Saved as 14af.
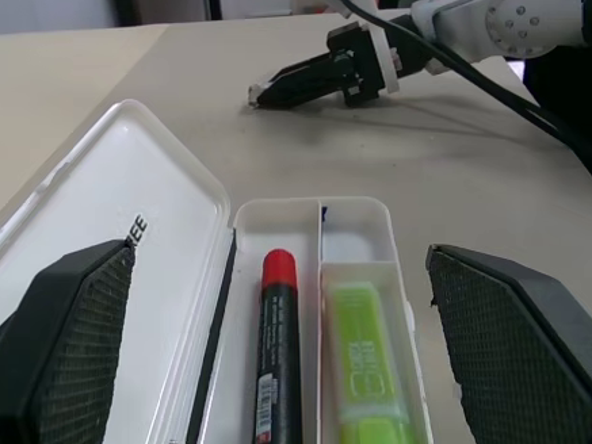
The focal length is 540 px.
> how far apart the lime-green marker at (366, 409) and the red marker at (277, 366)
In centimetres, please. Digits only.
3.9
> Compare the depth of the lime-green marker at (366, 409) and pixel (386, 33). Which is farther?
pixel (386, 33)
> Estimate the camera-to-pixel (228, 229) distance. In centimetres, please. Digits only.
31.3
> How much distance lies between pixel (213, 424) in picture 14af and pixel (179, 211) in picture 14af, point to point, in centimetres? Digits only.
11.6
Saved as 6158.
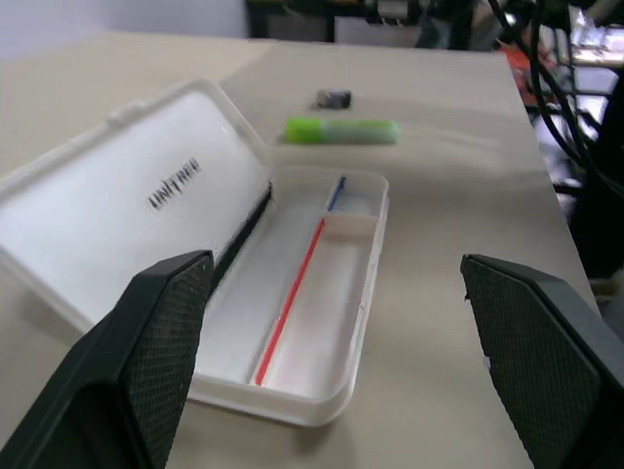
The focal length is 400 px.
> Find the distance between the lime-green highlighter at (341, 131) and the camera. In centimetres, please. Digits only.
38.5
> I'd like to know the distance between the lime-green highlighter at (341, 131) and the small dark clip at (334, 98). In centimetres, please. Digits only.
9.8
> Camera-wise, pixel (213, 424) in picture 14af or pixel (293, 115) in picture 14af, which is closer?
pixel (213, 424) in picture 14af
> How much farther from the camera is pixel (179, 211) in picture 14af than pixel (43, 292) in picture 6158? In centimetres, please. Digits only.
12.5
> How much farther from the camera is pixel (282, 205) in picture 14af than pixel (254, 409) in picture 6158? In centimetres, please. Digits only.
15.5
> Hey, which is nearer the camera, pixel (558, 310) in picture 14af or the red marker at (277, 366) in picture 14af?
pixel (558, 310) in picture 14af
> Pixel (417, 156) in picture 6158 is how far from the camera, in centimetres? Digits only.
36.9
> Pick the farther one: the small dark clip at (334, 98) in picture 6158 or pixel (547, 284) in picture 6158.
small dark clip at (334, 98) in picture 6158
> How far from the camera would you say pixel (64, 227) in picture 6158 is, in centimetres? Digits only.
17.3
